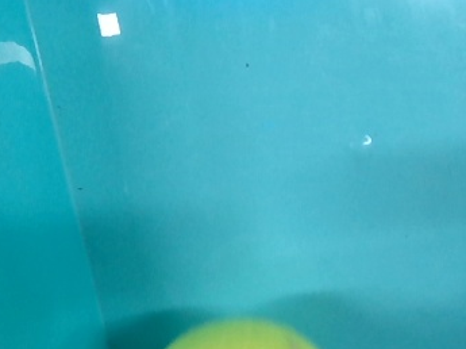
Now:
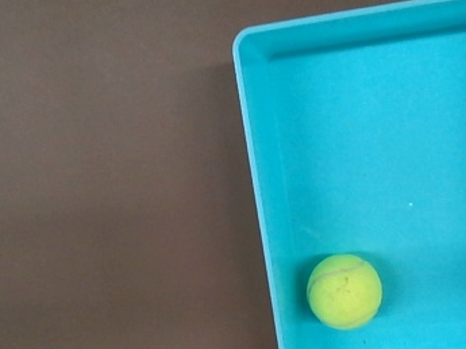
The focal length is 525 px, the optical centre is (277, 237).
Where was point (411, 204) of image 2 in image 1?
[365, 140]
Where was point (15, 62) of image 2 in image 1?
out of view
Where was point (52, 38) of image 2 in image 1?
out of view
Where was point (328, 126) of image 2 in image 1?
out of view
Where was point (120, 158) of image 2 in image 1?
out of view
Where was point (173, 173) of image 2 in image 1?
out of view
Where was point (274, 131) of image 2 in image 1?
out of view
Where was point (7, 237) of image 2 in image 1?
out of view
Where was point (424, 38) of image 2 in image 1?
out of view
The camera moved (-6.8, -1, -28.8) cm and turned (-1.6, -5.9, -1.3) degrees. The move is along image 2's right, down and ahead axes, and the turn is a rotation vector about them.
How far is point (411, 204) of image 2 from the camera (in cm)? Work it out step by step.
Match in image 1: (365, 140)
Lens distortion: small
With the camera's turn undone = (365, 140) rotated by (1.6, 5.9, 1.3) degrees = (425, 125)
Parallax in y = 125 − 204 = -79 px
Pixels from centre = 125 − 237 = -112 px
Depth = (focal length × move down − pixels from centre × move ahead) ÷ parallax = (525 × (-1) − (-112) × (-28.8)) ÷ (-79) = (-525 − 3225.6) ÷ (-79) = -3750.6 ÷ (-79) = 47.5 cm
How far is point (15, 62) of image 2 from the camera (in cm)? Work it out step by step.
Match in image 1: out of view, so can't triangulate
Estimated depth ≈ 47.9 cm
